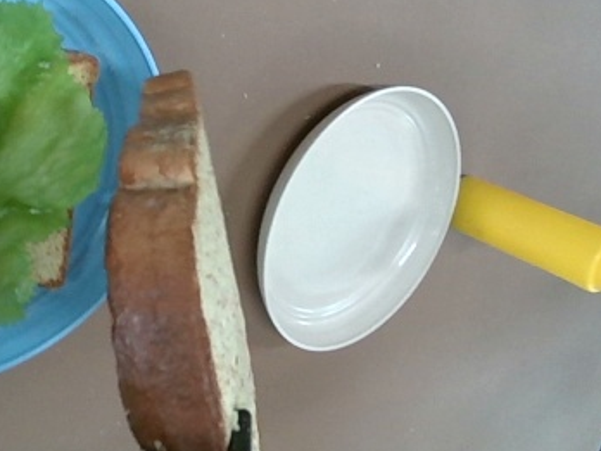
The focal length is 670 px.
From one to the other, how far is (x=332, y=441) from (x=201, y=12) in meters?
0.425

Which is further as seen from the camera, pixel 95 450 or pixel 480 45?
pixel 480 45

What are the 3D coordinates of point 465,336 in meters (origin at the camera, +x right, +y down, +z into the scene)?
(0.174, 0.117, 0.734)

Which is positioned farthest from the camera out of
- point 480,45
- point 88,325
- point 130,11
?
point 480,45

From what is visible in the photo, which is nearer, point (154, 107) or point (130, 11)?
point (154, 107)

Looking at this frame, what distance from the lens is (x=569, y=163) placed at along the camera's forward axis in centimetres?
74.3

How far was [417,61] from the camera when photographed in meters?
0.493

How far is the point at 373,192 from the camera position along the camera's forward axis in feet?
1.682

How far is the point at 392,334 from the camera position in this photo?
62.6 centimetres

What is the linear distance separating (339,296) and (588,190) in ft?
1.397

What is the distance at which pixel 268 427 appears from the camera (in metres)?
0.546

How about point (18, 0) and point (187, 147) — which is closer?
point (187, 147)

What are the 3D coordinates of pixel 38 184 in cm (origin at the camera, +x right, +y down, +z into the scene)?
(-11.6, -1.8, 28.8)

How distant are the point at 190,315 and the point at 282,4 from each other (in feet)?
0.977

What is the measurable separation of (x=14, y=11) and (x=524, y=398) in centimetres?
86.8

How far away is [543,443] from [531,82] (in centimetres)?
69.1

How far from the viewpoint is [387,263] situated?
1.830 ft

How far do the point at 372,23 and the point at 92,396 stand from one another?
0.976 ft

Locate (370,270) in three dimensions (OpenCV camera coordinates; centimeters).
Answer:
(5.5, 3.6, 55.0)

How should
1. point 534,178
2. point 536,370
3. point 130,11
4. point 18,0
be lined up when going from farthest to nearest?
point 536,370 > point 534,178 > point 130,11 > point 18,0

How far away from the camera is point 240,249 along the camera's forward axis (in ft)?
1.451

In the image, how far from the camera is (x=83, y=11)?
29.0cm

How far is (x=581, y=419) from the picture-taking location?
3.930 feet
